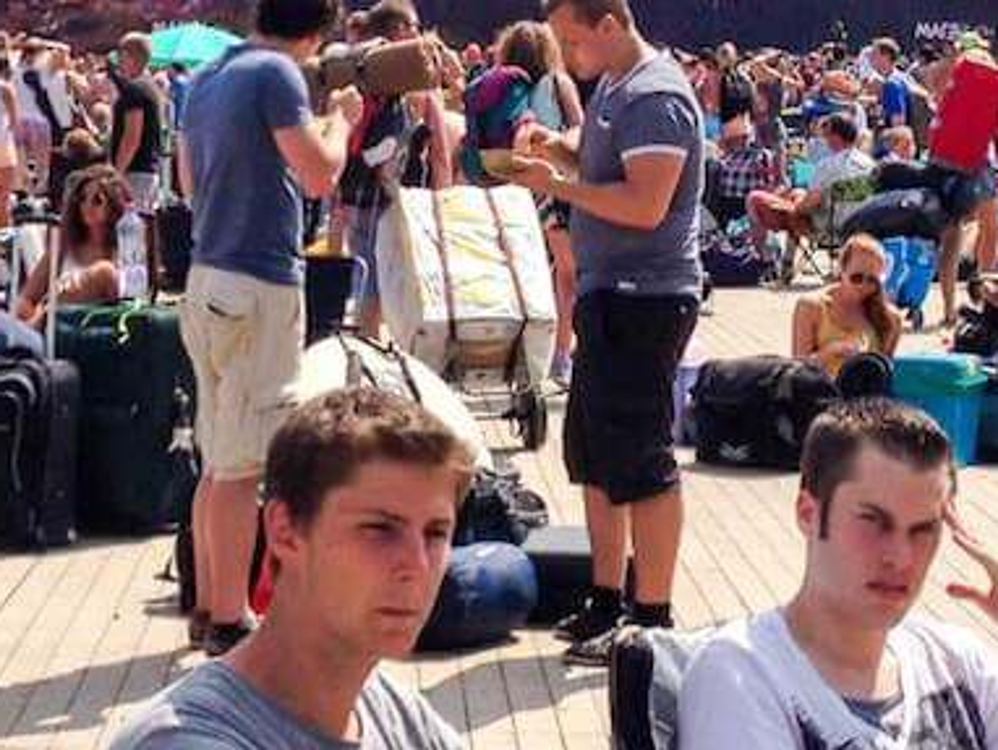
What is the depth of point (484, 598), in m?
7.043
